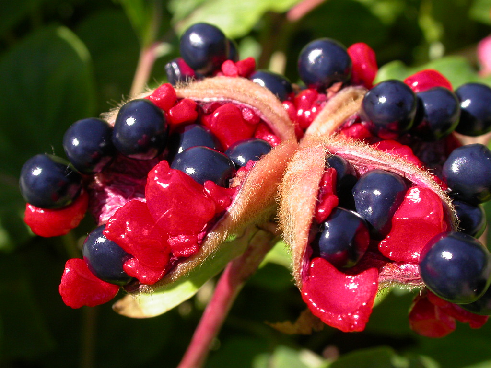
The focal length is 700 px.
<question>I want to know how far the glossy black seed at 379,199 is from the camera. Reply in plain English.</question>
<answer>It's roughly 8.4 centimetres from the lens.</answer>
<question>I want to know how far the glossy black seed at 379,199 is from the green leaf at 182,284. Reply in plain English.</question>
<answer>They're about 3.4 centimetres apart.</answer>
